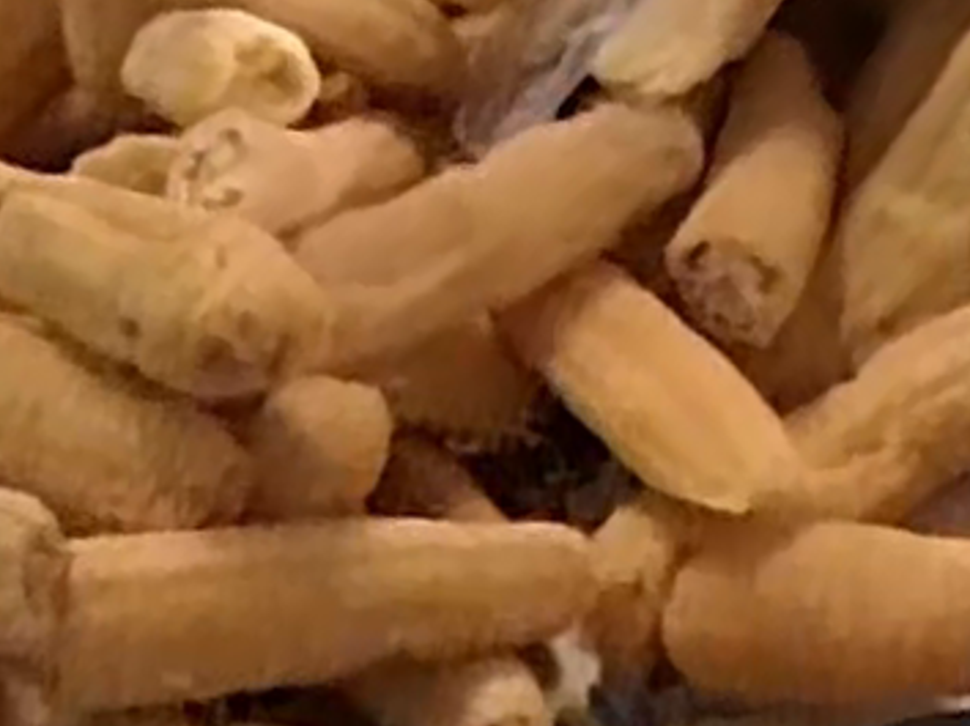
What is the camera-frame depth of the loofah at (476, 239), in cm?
93.0
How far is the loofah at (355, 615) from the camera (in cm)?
77.9
